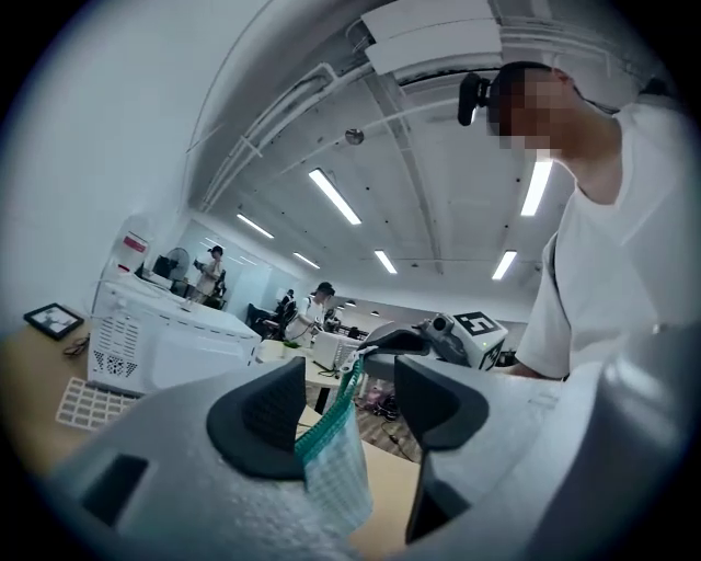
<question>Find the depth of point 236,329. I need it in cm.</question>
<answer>About 42.9 centimetres</answer>
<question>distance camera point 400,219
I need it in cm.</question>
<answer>About 364.1 centimetres</answer>
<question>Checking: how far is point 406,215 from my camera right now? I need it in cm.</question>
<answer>About 342.8 centimetres</answer>
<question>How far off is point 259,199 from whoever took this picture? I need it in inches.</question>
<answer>About 171.3 inches</answer>
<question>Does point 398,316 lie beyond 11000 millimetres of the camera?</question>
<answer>No</answer>
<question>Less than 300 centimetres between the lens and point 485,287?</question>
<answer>No</answer>
